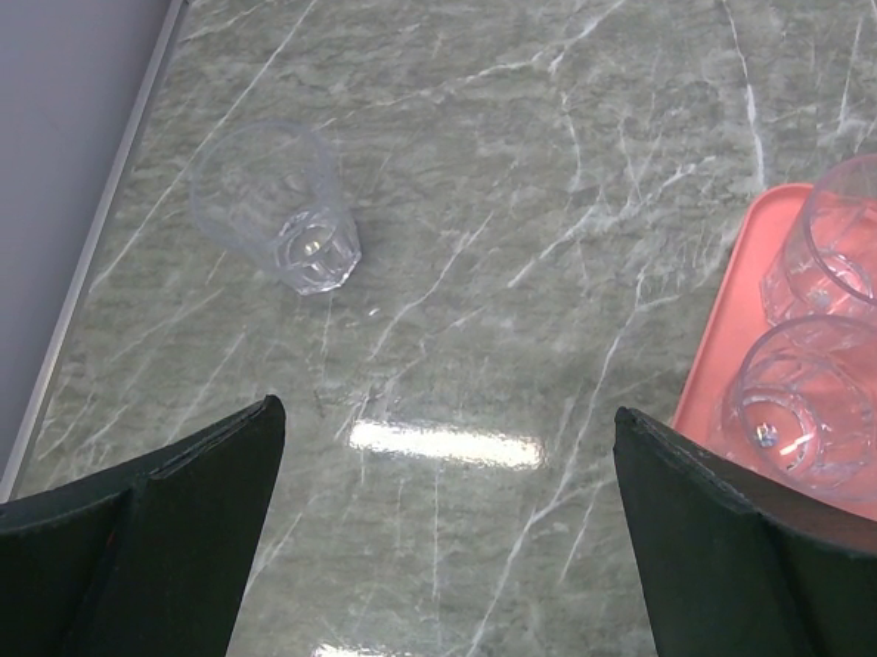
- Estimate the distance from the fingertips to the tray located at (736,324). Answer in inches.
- It measures 10.7 in.
